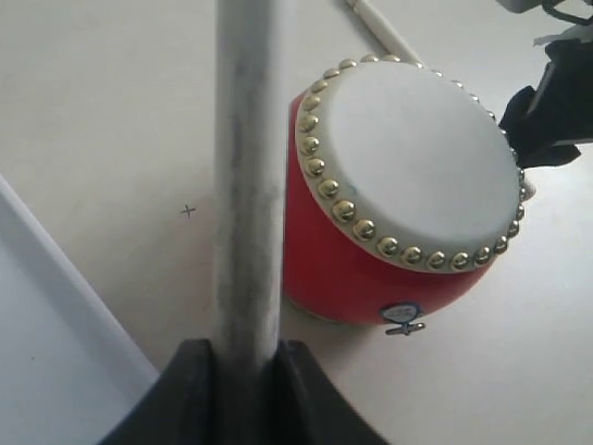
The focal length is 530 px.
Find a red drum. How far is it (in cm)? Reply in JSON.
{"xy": [405, 196], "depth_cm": 24.2}
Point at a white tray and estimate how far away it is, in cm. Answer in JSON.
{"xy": [19, 370], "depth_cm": 26.2}
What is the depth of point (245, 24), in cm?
9.3
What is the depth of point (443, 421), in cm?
31.4
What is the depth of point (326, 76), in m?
0.272
